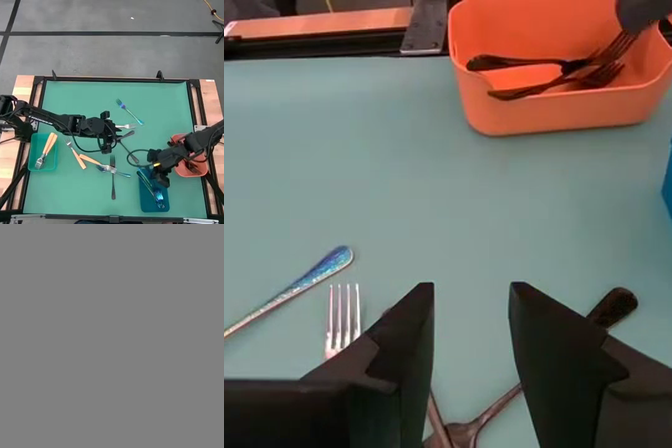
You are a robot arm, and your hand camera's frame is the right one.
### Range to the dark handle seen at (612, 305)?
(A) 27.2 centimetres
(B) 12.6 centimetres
(A)

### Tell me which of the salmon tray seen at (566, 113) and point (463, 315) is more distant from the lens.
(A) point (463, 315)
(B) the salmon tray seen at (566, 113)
(B)

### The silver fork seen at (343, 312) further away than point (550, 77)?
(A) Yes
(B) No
(B)

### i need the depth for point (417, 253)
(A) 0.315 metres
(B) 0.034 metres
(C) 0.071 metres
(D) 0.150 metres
(A)

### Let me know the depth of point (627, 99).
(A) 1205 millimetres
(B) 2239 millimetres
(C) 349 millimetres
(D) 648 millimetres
(C)

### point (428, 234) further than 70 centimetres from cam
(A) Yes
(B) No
(B)

